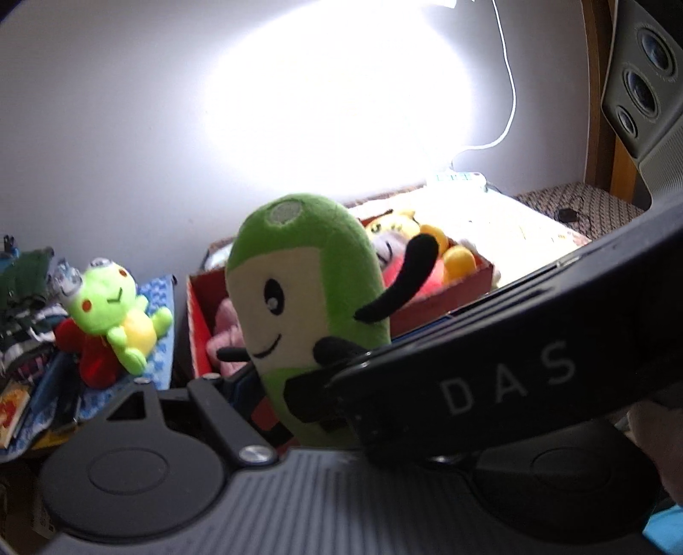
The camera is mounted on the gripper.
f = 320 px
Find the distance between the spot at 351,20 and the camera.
Approx. 616 millimeters.
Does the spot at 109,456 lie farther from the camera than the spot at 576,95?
No.
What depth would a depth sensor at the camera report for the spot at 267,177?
Approx. 757 millimeters.
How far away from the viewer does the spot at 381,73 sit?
Approx. 725 millimeters.
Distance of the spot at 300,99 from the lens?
Approx. 690 millimeters.
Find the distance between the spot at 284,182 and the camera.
Approx. 782 millimeters.
